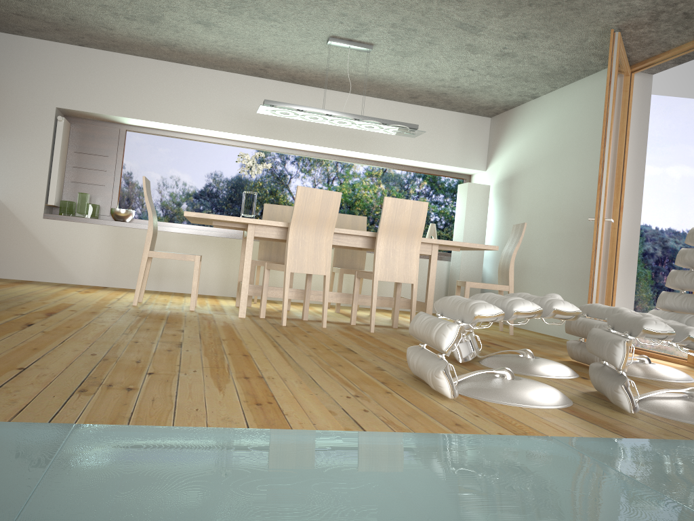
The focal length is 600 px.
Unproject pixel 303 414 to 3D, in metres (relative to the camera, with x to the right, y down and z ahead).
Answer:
(-0.14, 0.55, 1.92)

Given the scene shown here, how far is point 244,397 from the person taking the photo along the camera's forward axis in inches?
81.2

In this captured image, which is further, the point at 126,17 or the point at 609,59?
the point at 126,17

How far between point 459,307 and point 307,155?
4954mm

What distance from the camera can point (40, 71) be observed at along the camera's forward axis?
20.1 feet

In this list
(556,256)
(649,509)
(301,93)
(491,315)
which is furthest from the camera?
(301,93)

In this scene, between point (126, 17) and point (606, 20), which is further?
point (126, 17)

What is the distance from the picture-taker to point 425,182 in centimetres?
764

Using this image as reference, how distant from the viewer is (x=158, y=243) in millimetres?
6391

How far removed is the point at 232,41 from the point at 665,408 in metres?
4.71

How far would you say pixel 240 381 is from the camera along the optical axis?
7.60 ft

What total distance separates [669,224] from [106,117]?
16717 millimetres

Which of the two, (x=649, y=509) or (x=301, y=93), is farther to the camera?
(x=301, y=93)

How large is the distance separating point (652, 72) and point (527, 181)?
1.59 m

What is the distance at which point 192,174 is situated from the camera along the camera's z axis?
690cm

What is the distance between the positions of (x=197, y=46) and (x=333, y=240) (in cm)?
258

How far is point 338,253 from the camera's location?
20.7ft

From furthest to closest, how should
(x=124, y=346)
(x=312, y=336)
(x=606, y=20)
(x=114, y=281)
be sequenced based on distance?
(x=114, y=281) → (x=606, y=20) → (x=312, y=336) → (x=124, y=346)

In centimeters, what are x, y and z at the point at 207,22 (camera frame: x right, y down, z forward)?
(-122, -191, 522)

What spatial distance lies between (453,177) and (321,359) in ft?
16.8

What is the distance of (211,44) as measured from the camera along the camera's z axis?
576cm

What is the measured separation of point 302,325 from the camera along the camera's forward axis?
4449 mm

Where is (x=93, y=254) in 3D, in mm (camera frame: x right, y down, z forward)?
(-2631, 127, 6228)
